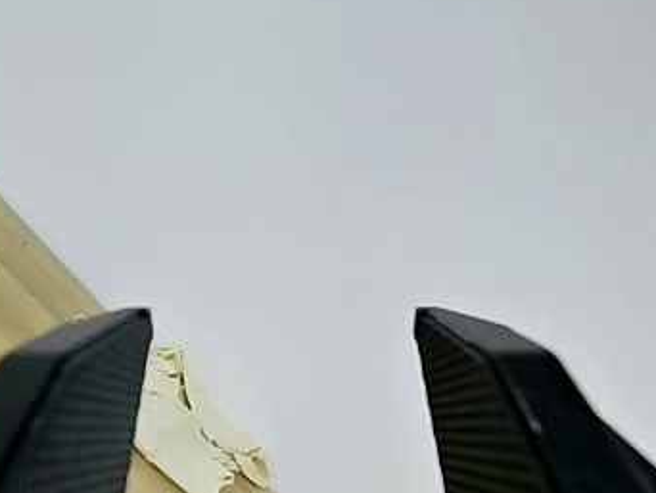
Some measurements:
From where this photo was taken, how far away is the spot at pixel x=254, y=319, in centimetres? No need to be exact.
63 centimetres

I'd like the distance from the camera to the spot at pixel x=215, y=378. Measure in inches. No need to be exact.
25 inches

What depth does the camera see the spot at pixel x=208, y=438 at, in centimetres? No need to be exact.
61 centimetres

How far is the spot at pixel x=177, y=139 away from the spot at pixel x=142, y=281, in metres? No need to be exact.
0.15 metres

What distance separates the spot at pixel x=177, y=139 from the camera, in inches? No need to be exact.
23 inches

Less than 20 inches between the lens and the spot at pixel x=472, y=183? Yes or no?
No

